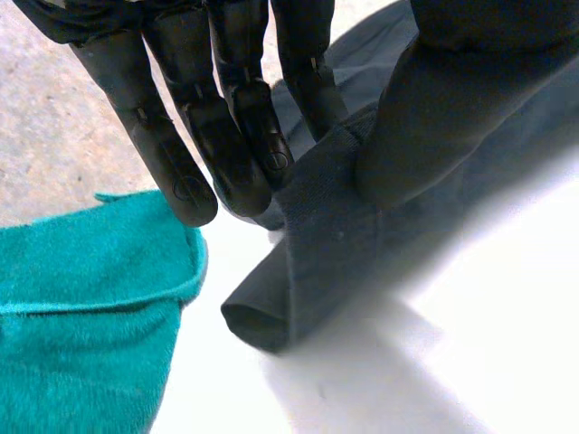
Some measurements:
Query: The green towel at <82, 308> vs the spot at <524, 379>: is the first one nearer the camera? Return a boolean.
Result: false
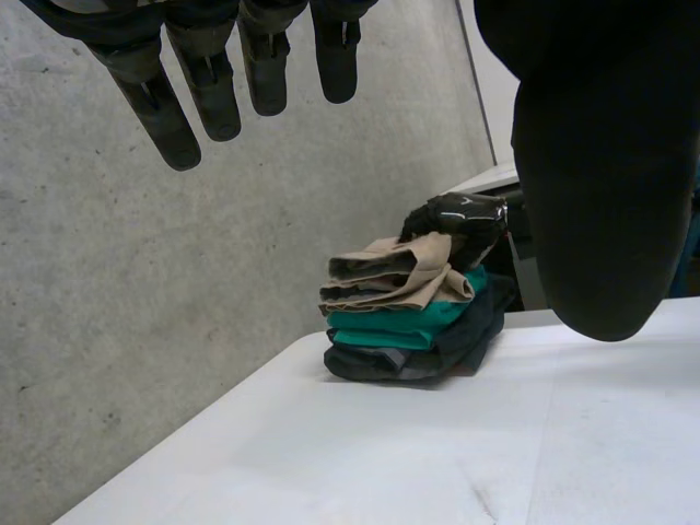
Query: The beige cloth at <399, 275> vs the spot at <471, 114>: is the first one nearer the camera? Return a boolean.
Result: true
